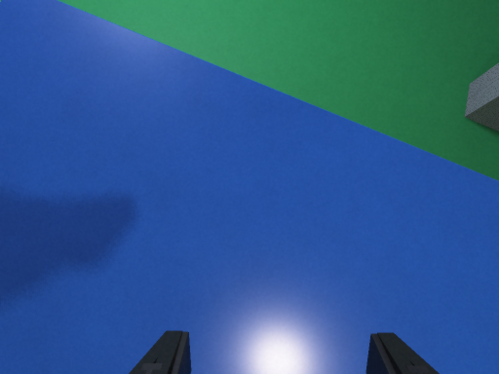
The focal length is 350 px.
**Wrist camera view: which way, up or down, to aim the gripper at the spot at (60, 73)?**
Up

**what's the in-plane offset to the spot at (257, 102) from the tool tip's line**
3 millimeters left, 40 millimeters up

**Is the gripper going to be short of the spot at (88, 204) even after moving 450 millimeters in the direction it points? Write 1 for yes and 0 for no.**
0

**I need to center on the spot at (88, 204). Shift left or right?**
Left

